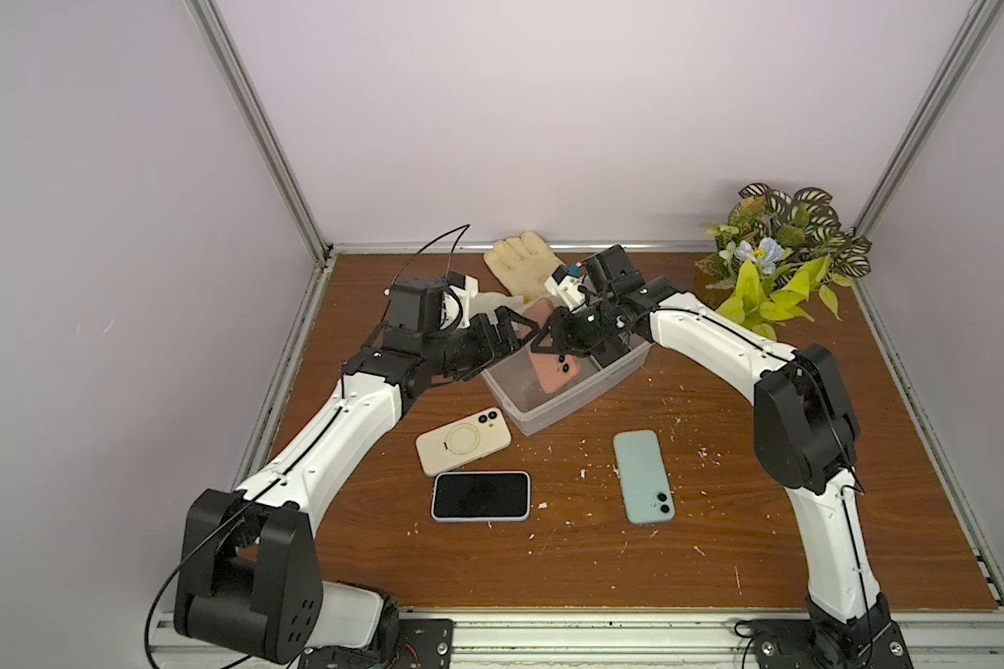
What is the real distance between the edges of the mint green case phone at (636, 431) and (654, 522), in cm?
14.8
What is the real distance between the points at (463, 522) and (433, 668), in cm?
18.8
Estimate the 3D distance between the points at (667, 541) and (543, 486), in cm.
20.7
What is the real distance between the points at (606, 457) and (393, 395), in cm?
45.7
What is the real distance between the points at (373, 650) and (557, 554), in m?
0.282
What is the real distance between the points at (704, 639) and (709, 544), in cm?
12.5
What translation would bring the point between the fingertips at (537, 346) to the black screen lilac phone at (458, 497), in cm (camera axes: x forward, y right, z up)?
-3.4, -12.4, -23.8
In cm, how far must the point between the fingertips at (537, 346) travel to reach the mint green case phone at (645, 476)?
27.3
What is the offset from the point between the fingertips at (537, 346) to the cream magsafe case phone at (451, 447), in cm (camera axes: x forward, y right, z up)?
0.6, -14.3, -16.9
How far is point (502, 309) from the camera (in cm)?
75.5
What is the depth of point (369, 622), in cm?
63.5
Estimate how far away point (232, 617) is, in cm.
42.9
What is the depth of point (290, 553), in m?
0.419
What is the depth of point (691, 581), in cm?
81.1
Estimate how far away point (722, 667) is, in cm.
74.2
